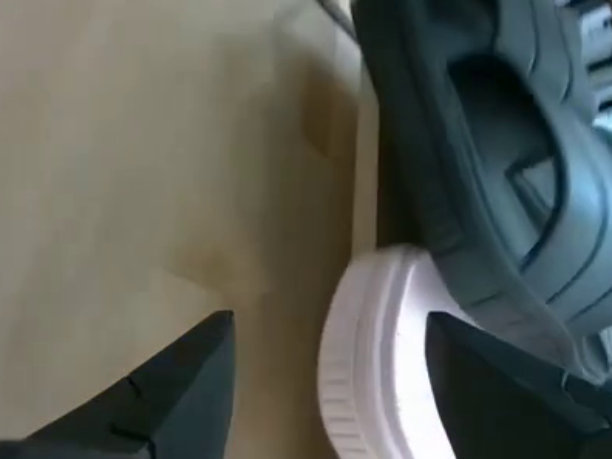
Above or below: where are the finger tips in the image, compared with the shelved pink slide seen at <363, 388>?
Above.
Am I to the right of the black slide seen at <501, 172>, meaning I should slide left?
No.
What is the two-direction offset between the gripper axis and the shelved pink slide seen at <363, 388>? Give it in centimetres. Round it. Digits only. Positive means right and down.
[1, 4]
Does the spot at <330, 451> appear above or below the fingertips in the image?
Below.
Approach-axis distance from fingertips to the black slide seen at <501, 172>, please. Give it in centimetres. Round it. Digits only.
8
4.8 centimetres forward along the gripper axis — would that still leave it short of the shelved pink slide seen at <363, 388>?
No.
